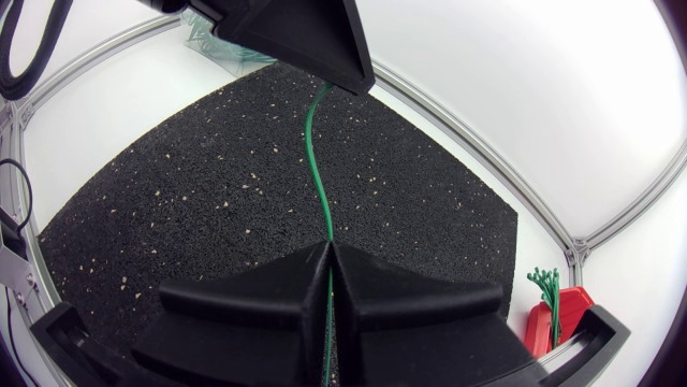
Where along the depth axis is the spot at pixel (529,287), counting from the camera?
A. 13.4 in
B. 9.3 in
A
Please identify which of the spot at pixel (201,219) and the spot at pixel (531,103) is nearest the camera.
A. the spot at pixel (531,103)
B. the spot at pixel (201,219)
B
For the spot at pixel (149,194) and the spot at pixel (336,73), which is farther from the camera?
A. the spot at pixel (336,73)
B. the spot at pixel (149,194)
B
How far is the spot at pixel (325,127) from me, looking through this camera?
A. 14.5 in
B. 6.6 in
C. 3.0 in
A
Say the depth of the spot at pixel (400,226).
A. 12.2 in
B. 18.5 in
A
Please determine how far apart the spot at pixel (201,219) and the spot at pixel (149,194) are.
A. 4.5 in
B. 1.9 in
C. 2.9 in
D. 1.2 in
C
